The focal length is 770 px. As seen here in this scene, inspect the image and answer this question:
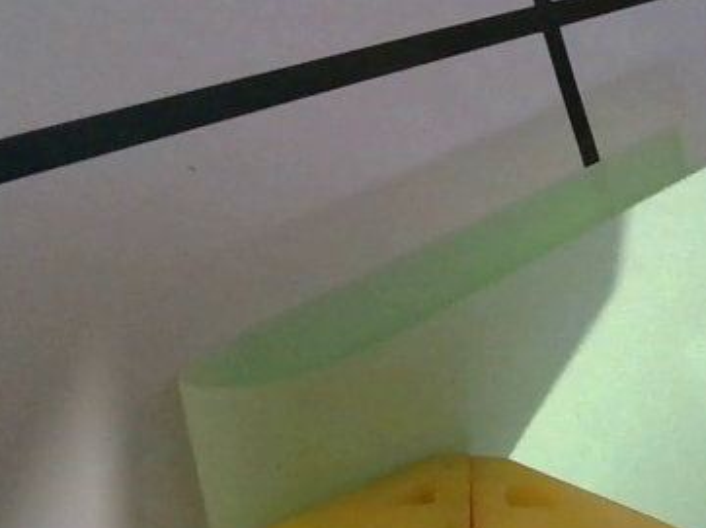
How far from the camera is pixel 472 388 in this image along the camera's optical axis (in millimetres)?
97

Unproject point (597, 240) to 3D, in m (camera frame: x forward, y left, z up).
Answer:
(0.109, -0.035, 0.003)

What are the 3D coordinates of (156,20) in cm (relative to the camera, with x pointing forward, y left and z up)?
(8.3, 2.1, 2.6)

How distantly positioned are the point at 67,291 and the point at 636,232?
0.260 feet

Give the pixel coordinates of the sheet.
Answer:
[650, 310]

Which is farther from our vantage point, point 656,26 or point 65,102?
point 656,26

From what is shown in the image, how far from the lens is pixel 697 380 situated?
0.404ft

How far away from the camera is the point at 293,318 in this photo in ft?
0.29

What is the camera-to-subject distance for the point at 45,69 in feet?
0.26

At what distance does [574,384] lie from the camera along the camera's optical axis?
107 millimetres

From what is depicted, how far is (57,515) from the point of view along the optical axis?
77 millimetres

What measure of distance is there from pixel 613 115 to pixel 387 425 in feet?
0.21

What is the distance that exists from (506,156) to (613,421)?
0.139ft

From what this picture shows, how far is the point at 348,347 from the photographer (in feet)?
0.30

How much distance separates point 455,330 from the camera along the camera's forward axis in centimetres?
9.5

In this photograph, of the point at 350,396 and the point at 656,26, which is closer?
the point at 350,396

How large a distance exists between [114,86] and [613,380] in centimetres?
7.8

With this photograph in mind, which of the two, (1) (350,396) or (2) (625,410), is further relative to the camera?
(2) (625,410)
